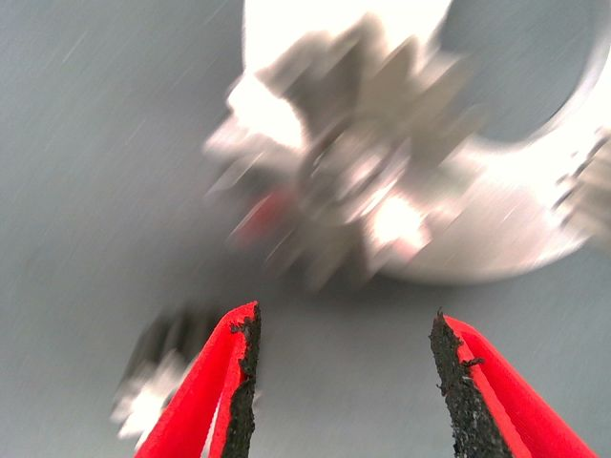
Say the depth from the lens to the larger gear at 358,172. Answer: I'd estimate 0.076 meters.
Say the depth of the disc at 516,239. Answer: I'd estimate 0.124 meters.
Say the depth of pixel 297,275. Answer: I'd estimate 0.127 meters.
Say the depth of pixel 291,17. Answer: I'd estimate 0.087 meters.
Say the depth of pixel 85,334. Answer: I'd estimate 0.128 meters.
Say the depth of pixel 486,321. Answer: I'd estimate 0.147 meters.
